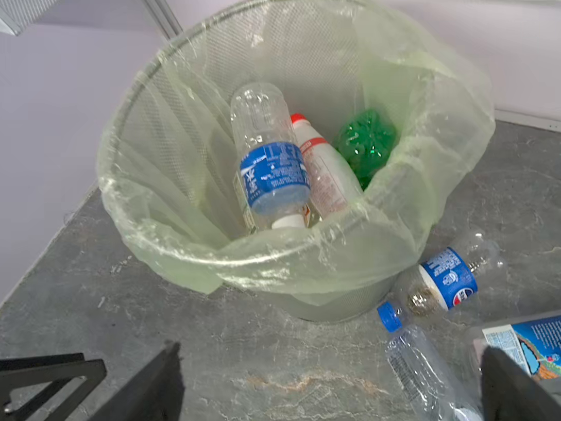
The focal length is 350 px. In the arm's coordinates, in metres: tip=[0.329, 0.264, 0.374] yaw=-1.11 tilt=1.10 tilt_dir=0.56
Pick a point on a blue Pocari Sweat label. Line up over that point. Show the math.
Blue Pocari Sweat label: at (271, 169)
Going straight down, the gripper lands at: (392, 416)
Gap right in the picture ≈ -0.084 m
Gap up in the picture ≈ 0.180 m
Picture right, in the arm's axes = (cos(yaw), sin(yaw)) = (cos(-1.11), sin(-1.11)) = (0.445, -0.896)
Picture up, in the arm's axes = (-sin(yaw), cos(yaw)) = (0.896, 0.445)
Move = gap right × picture right + gap up × picture up = -0.084 × (0.445, -0.896) + 0.180 × (0.896, 0.445) = (0.124, 0.155) m
Goal = tip + move = (0.329, 0.264) + (0.124, 0.155) = (0.453, 0.419) m
Distance to move = √(0.124² + 0.155²) = 0.198 m
Lined up to begin with (within 0.02 m)? 0.198 ≥ 0.02, so no
